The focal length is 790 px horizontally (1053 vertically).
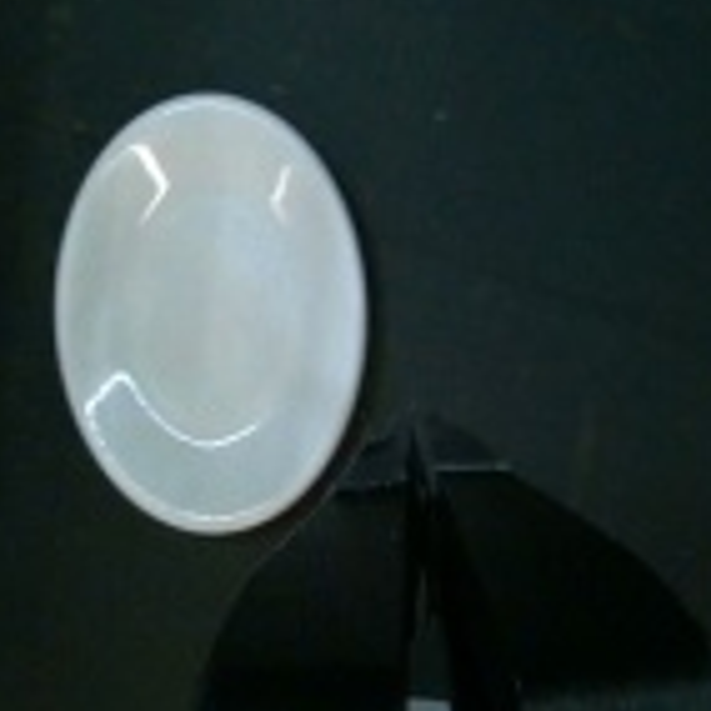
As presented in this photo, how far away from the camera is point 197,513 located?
23.8cm

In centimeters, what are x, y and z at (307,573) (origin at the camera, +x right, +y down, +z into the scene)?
(-0.5, 1.9, 9.1)

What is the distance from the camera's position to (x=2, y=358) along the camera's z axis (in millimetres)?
266

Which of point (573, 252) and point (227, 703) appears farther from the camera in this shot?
point (573, 252)

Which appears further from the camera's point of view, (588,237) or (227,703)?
(588,237)

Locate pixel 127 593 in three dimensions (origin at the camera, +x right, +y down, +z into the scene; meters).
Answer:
(-0.074, 0.058, 0.256)

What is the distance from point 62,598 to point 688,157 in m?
0.22

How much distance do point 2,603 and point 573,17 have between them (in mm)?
231

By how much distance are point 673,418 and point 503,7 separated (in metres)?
0.10

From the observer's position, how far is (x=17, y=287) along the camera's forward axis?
264mm

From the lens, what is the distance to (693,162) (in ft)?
0.69

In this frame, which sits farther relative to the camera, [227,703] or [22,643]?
[22,643]

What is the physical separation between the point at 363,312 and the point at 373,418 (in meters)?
0.02

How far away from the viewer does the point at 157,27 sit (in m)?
0.25

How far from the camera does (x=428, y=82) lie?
22.7cm

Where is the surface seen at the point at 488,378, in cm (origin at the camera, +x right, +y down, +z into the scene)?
(3.8, 0.5, 22.4)

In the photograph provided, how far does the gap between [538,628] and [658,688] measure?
0.01m

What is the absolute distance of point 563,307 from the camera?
0.22 m

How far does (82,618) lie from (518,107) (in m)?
0.18

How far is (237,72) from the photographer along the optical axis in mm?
241

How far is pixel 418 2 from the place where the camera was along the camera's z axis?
0.23 meters
